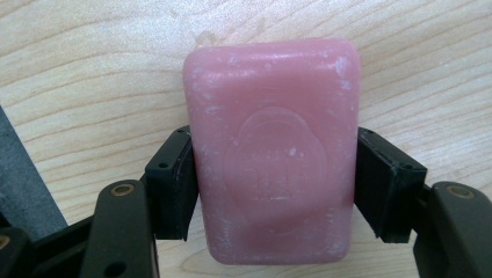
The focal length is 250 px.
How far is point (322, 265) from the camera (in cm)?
12.5
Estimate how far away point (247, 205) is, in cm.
7.9
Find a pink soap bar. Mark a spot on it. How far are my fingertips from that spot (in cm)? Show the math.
Where the fingertips would meet: at (268, 143), depth ≈ 11.2 cm
Pink soap bar: at (272, 92), depth ≈ 6.8 cm
Ahead = object depth - fingertip depth = 6.8 - 11.2 = -4.4 cm
Right of the fingertips ≈ -0.3 cm
Down from the fingertips ≈ -1.5 cm
Total distance = √(ahead² + right² + down²) = √((-4.4)² + (-0.3)² + (-1.5)²) = 4.7 cm
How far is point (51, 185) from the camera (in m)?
0.12
